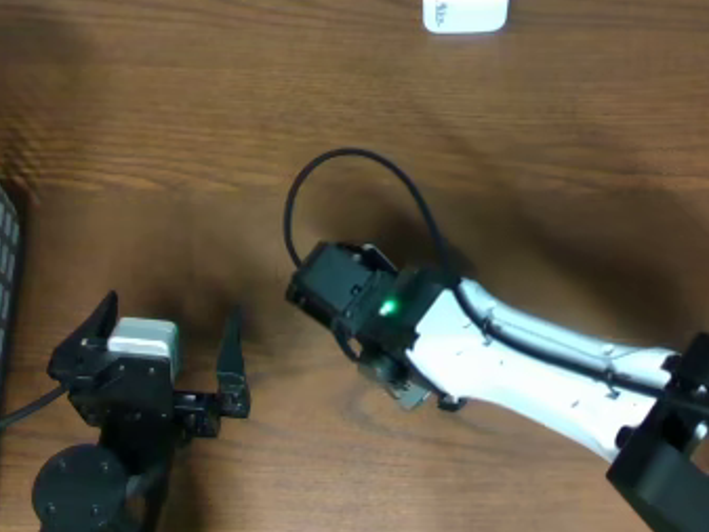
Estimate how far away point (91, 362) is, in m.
0.695
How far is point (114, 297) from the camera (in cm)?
76.0
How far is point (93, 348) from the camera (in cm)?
75.2
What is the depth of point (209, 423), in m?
0.712
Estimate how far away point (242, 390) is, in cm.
71.9
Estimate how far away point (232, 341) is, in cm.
72.6
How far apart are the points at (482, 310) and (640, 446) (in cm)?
15.3
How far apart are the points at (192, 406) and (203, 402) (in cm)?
1.0
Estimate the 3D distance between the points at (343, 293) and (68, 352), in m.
0.205
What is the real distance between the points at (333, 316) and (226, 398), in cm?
10.2
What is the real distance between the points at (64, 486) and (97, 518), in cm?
3.0
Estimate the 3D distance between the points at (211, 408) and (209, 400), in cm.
0.6
